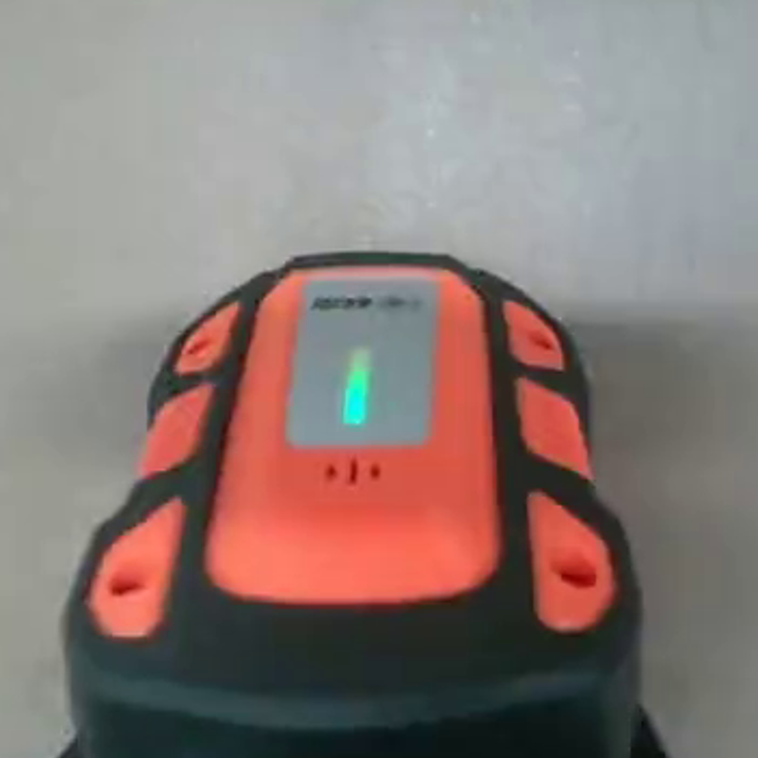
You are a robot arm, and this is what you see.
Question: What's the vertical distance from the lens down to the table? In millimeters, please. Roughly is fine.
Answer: 170 millimetres

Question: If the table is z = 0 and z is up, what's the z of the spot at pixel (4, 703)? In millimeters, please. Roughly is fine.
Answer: 0 millimetres

